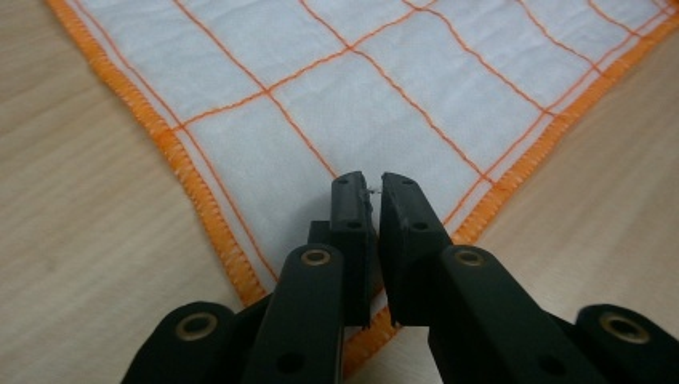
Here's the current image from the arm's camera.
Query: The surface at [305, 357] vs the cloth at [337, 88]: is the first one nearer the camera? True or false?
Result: true
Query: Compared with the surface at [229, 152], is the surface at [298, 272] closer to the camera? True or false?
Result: true
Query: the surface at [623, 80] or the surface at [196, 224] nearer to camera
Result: the surface at [196, 224]
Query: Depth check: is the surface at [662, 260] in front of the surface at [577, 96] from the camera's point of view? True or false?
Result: true
